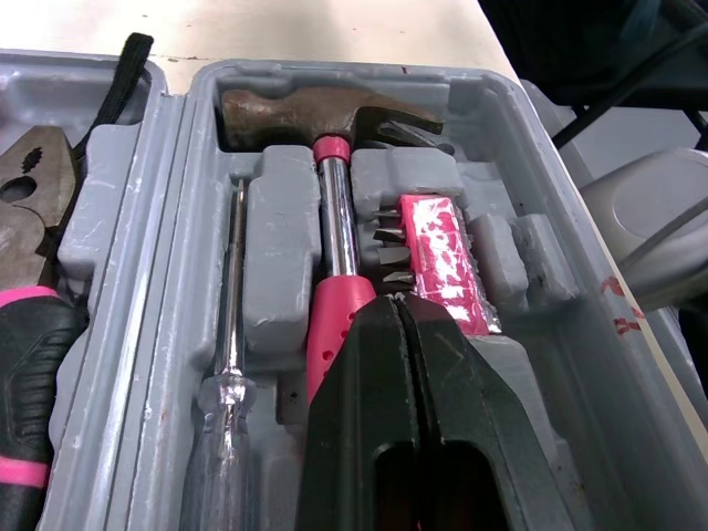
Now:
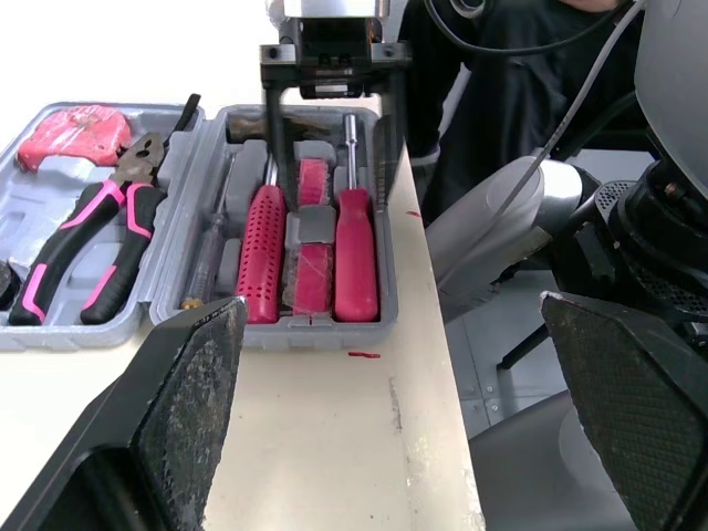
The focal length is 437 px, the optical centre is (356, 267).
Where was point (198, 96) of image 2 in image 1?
[147, 40]
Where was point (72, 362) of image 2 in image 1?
out of view
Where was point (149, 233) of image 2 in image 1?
[39, 470]
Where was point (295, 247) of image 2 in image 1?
hidden
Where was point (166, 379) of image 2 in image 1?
on the gripper
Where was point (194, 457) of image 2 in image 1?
on the gripper
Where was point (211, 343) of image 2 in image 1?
on the gripper
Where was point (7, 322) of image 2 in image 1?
out of view
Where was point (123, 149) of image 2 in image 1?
out of view
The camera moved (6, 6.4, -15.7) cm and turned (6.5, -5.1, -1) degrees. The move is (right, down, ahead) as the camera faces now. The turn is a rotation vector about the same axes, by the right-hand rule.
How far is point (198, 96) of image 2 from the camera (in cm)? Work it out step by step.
Match in image 1: (147, 40)
Lens distortion: small
With the camera's turn undone = (147, 40) rotated by (-6.5, 5.1, 1) degrees = (205, 104)
Parallax in y = 104 - 96 = 8 px, too small to triangulate
Depth ≈ 31.2 cm
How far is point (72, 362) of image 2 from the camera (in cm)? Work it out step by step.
Match in image 1: out of view, so can't triangulate
Depth ≈ 19.3 cm
